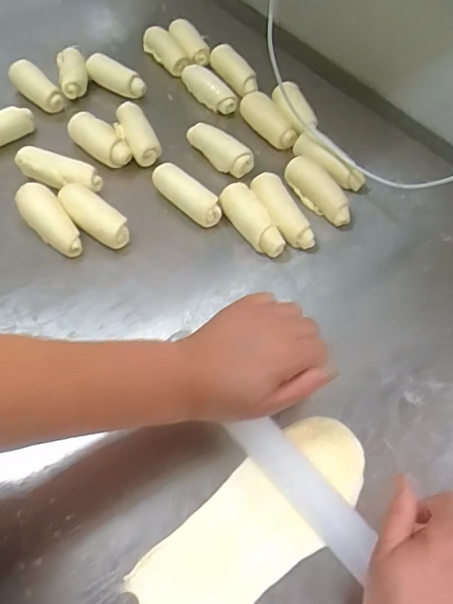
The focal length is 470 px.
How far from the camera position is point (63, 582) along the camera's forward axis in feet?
1.06

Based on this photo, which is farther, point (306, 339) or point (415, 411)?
point (415, 411)

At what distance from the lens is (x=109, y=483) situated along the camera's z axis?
0.36 m

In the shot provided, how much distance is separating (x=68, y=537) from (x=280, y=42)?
0.66m

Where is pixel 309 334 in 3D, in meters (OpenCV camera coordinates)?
(0.062, 0.024, 0.357)

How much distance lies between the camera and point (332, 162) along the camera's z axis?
0.55 meters

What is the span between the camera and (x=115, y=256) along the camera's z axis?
496mm

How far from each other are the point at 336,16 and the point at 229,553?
655mm

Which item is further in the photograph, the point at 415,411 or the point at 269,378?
the point at 415,411

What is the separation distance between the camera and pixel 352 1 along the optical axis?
619 millimetres

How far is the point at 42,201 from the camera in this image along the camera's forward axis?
18.87 inches

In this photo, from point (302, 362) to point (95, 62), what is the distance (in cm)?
53.6

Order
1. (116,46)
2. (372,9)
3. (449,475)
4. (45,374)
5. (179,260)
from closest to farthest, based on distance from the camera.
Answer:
(45,374)
(449,475)
(179,260)
(372,9)
(116,46)

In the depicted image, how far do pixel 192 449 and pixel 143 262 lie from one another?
0.21 m

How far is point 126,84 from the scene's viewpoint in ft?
2.10

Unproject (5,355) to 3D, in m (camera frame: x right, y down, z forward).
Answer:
(-0.122, 0.030, 0.261)

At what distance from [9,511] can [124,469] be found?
8.5cm

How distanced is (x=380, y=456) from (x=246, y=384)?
0.475ft

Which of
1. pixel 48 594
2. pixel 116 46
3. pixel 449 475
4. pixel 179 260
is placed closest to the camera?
pixel 48 594

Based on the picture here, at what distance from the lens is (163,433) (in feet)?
1.26

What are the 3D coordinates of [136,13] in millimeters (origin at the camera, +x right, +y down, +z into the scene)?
(-153, -492, 808)

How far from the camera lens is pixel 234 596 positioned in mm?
321

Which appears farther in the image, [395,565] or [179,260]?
[179,260]
